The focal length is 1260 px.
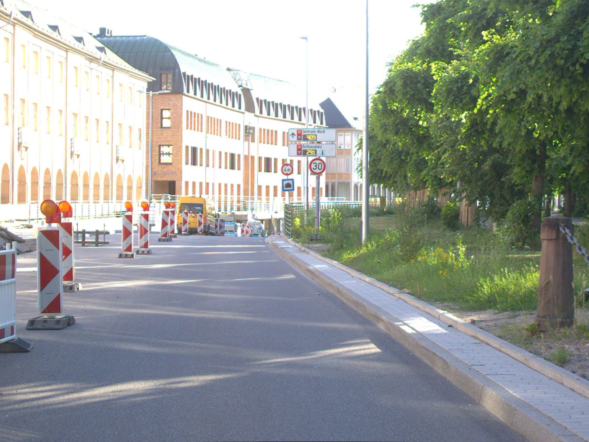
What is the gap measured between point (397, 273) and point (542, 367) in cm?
1070

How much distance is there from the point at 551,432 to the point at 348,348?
534 cm

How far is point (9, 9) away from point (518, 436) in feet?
240

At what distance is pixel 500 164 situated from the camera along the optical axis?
1702 inches

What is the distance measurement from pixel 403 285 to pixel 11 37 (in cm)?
6428

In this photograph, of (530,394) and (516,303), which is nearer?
(530,394)

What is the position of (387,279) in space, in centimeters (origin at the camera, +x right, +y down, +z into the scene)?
(151, 93, 2049)

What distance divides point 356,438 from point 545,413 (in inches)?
48.9

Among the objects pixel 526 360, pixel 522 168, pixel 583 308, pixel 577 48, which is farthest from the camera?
pixel 522 168

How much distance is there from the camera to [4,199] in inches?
3116

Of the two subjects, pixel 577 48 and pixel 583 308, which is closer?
pixel 583 308

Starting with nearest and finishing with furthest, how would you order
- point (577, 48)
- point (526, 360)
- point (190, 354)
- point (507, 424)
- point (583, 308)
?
point (507, 424), point (526, 360), point (583, 308), point (190, 354), point (577, 48)

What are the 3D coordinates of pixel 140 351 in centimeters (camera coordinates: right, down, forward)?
(-157, 132, 1290)

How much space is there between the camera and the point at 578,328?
11.6m

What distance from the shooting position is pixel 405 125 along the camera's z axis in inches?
2303

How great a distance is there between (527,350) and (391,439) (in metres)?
3.40

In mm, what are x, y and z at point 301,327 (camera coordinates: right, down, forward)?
(86, 1267, 15096)

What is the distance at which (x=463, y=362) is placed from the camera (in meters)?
10.7

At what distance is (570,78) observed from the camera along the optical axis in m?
23.5

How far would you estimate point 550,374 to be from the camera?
32.3 feet

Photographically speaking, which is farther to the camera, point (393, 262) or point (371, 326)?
point (393, 262)

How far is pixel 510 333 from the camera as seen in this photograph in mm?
12069

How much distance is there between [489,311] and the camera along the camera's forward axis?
48.3 feet
